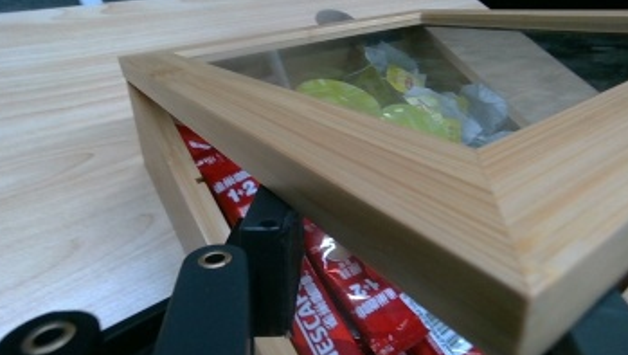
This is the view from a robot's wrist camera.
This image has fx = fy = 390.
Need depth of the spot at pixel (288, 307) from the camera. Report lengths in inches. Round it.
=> 3 inches
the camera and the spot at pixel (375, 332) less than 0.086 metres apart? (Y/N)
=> N
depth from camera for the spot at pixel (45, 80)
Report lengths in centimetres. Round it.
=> 30 centimetres
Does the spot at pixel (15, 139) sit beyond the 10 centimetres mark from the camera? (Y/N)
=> Y
